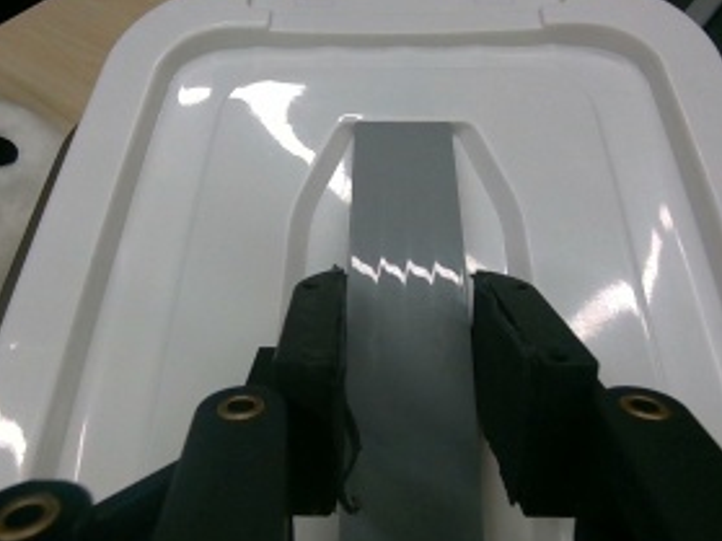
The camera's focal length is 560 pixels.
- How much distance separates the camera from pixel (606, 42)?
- 20.8 cm
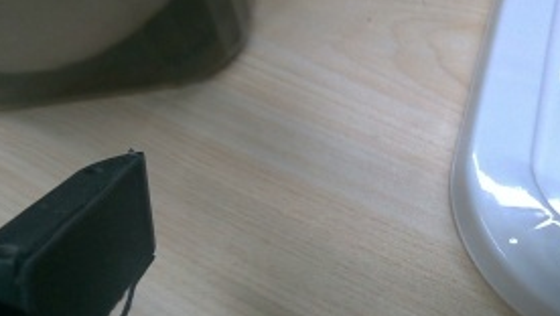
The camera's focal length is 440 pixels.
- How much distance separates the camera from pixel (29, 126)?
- 16.5 cm
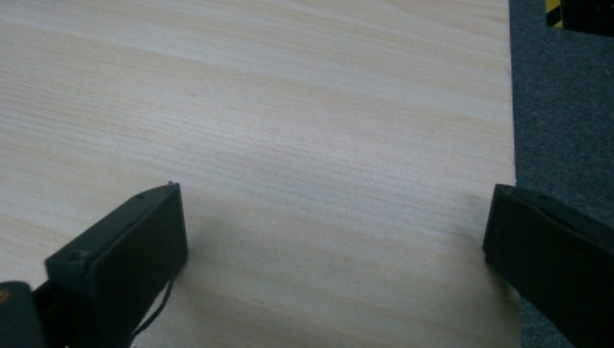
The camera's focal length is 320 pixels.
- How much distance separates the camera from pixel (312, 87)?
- 12.8 cm
